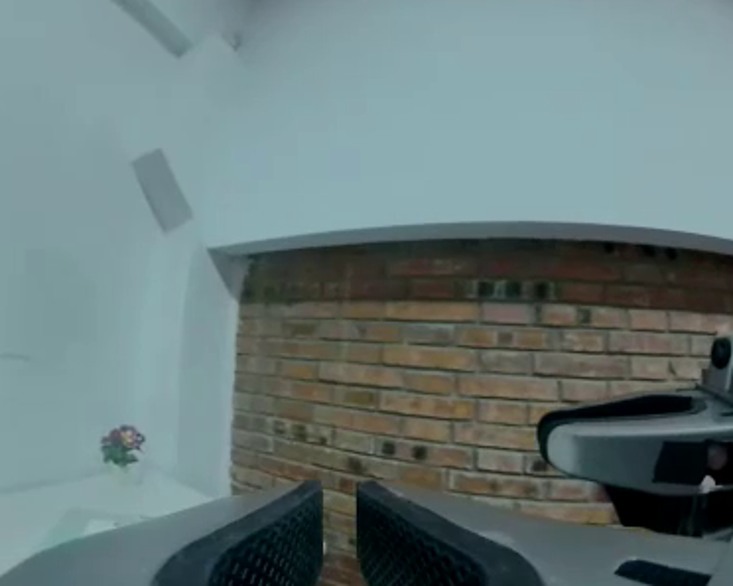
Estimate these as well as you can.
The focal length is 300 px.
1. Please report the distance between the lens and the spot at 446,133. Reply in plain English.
From the lens, the spot at 446,133 is about 682 millimeters away.
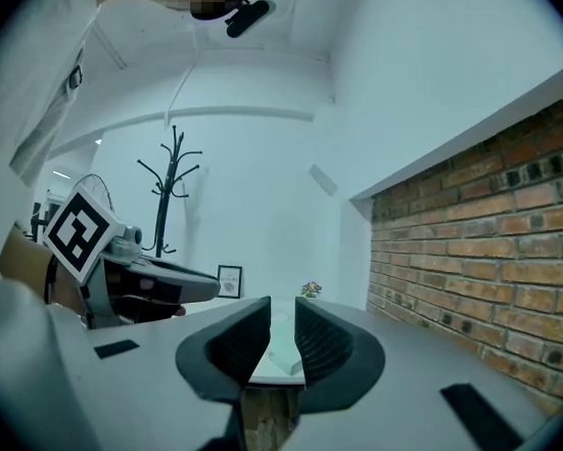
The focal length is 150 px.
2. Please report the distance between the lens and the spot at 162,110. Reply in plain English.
From the lens, the spot at 162,110 is about 1017 millimeters away.
